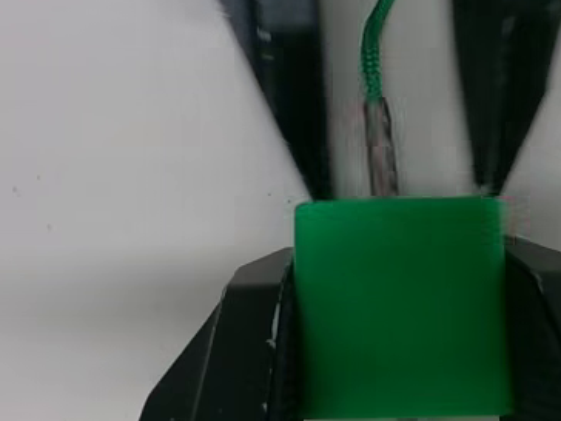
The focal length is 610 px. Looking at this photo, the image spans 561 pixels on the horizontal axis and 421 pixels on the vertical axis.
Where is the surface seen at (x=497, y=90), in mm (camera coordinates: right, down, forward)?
(32, -18, 86)

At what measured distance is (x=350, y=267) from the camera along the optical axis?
0.080 meters

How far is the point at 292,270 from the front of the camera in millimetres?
84

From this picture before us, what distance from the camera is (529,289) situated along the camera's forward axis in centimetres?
7.3

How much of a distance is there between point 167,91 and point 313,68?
4.1 centimetres

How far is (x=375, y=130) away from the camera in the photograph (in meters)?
0.107

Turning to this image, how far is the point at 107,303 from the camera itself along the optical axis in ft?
0.366

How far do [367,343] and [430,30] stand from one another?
0.061 m

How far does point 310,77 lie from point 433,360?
1.64 inches

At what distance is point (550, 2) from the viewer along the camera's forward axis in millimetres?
78

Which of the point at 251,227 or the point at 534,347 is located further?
the point at 251,227

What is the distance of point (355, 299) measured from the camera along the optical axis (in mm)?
79

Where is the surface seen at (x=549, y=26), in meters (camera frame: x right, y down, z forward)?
(0.037, -0.025, 0.080)

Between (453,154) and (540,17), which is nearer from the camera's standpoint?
(540,17)

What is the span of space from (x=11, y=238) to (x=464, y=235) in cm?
8.3

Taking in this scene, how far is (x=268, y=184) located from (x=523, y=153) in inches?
1.81

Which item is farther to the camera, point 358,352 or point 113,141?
point 113,141

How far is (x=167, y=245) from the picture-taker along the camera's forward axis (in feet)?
0.366

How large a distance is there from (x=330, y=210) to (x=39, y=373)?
6.5 cm

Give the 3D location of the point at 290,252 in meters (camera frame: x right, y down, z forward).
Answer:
(0.002, 0.006, 0.092)

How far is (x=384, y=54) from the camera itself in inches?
4.31
